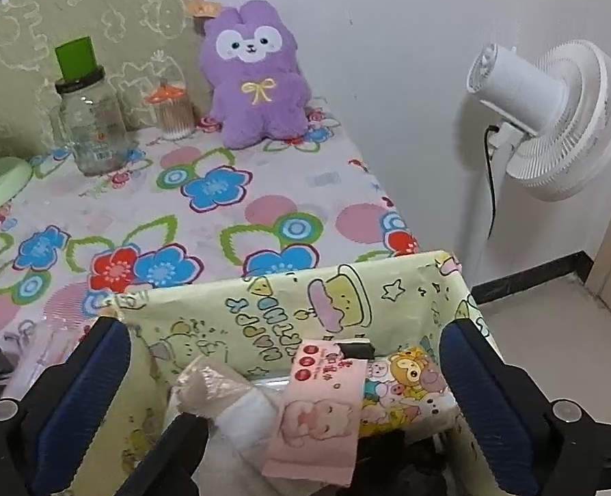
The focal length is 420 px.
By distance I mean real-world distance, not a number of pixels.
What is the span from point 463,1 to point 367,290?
0.641 meters

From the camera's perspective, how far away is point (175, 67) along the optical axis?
595 mm

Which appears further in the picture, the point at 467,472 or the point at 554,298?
the point at 554,298

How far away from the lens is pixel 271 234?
1.320ft

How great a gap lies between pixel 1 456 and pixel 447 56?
79.2 centimetres

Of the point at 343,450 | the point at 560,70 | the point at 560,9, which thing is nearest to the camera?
the point at 343,450

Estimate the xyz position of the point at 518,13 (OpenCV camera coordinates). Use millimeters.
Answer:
(415, -433, 636)

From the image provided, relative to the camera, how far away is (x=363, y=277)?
0.728 feet

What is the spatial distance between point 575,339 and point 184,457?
4.267 feet

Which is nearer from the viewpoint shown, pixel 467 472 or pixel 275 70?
pixel 467 472

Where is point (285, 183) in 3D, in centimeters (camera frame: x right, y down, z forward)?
(-2.2, -7.2, 46.8)

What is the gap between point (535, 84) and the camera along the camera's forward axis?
543 mm

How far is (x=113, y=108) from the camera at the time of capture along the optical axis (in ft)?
1.637

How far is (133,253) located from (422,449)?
12.70 inches

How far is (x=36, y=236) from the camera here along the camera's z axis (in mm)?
431

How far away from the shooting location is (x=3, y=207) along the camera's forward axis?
491 mm

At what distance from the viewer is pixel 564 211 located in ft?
3.338

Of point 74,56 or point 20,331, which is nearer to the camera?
point 20,331

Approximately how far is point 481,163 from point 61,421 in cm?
90.9

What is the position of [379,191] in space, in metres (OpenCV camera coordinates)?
(0.080, -0.060, 0.444)

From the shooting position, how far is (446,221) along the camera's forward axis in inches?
36.43

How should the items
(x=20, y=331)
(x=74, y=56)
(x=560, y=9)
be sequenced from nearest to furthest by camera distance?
(x=20, y=331)
(x=74, y=56)
(x=560, y=9)

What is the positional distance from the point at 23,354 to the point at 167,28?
0.500 m
